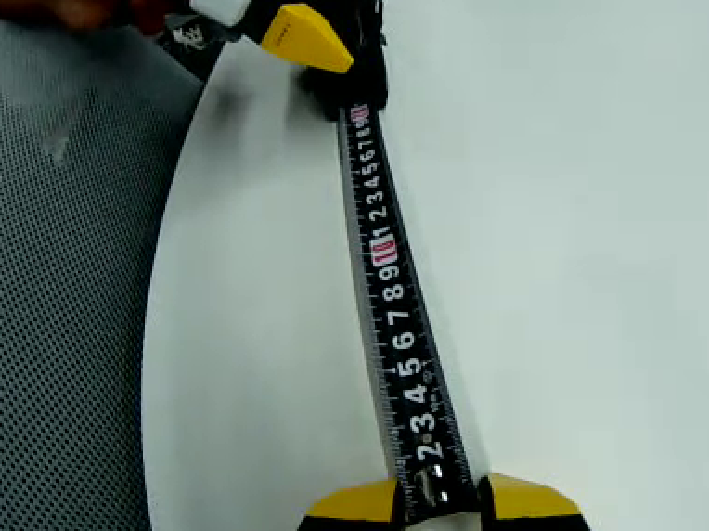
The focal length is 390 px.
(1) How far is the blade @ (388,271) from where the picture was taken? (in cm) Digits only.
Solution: 15.5
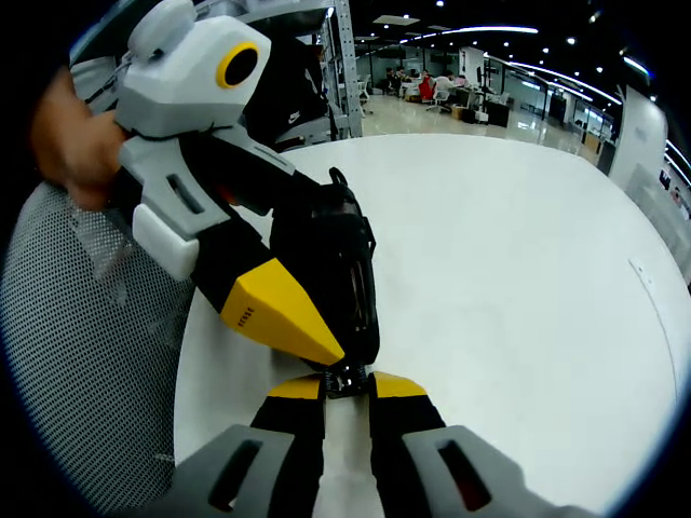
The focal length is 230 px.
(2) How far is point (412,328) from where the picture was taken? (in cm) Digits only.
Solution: 14.2
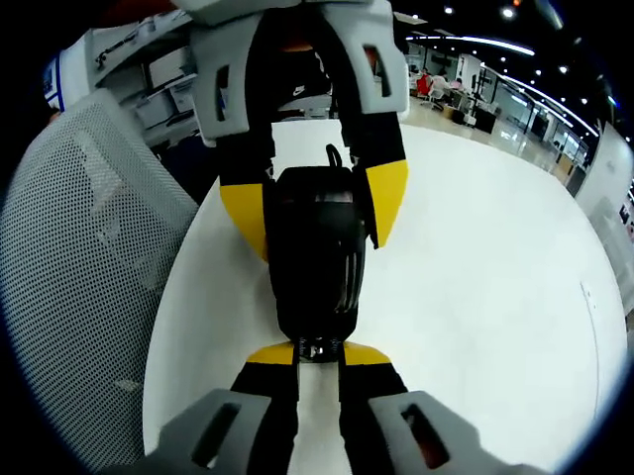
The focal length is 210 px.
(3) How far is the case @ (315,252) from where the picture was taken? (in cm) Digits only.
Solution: 8.5
